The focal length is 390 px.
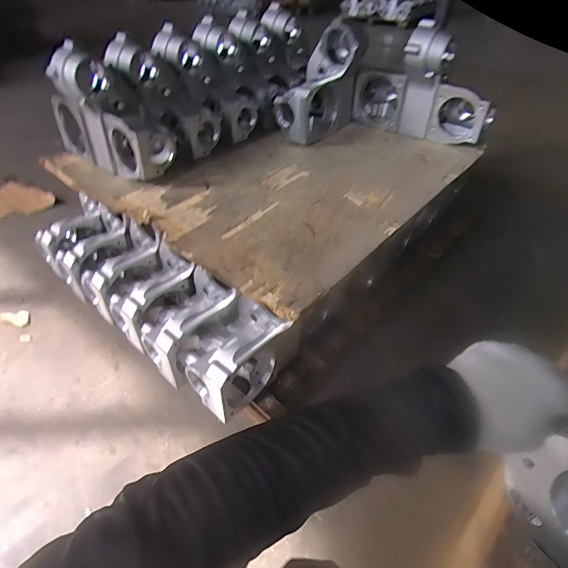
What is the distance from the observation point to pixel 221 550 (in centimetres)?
23.4

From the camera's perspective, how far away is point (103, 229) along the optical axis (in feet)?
4.406

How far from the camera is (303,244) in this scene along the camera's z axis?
35.63 inches

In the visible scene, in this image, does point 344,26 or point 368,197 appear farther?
point 344,26

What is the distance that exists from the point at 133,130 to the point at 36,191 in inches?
46.62

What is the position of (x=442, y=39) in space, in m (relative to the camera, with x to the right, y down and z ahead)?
(0.458, -0.707, 1.124)

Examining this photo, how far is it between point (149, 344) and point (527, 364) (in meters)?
0.864

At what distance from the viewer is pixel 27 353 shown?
1.300 meters

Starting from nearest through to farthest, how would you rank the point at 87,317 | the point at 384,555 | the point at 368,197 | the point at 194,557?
the point at 194,557
the point at 384,555
the point at 368,197
the point at 87,317

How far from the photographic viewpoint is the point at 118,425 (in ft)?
3.485

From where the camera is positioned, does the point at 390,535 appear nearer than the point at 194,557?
No

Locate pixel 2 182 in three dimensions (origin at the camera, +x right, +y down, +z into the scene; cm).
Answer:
(-136.2, -49.1, 189.5)

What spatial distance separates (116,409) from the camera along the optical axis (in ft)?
3.544

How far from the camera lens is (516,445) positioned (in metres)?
0.302

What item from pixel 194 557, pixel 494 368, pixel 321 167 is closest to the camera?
pixel 194 557

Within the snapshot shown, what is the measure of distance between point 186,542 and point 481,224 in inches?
62.88

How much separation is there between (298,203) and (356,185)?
0.192 metres

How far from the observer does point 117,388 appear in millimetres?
1157

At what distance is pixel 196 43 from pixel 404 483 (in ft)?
4.506

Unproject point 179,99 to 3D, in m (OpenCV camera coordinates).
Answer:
(-0.326, -0.574, 1.215)

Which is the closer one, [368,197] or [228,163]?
[368,197]

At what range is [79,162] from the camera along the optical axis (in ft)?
4.036

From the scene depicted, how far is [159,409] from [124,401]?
97 millimetres
